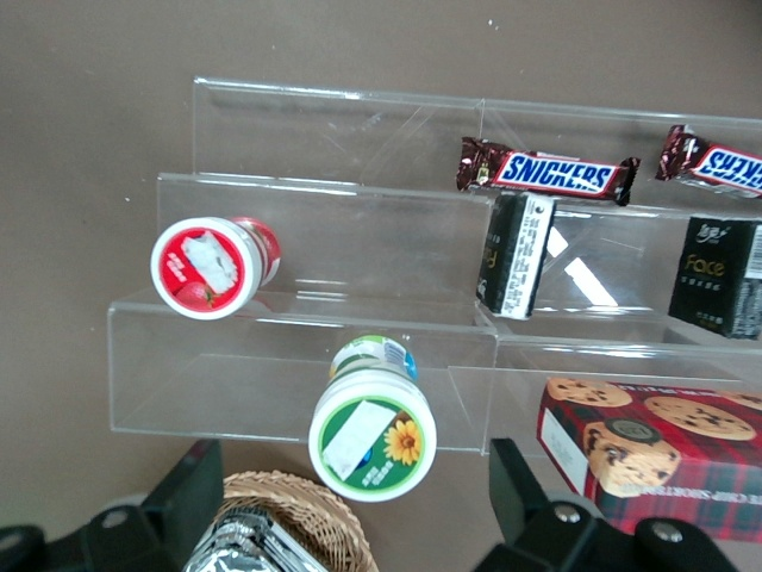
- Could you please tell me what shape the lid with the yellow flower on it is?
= Round, like a disc
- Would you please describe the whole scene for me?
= A clear, stepped plastic display rack stands against a plain brownish-grey surface, holding chocolate bars, dark boxes and two containers with white-rimmed lids. A red plaid box with cookies pictured on it is at the lower right, and a wicker basket with a silvery packet is at the bottom. Dark gripper parts reach in from the lower edge.
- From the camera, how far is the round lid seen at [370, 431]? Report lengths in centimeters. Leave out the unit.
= 19.2
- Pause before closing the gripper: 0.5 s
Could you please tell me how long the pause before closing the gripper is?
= The pause before closing the gripper is 0.5 s.
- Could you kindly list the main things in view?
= Clear rack, Snickers bars, dark boxes, lidded containers, cookie box, wicker basket, silvery packet, gripper
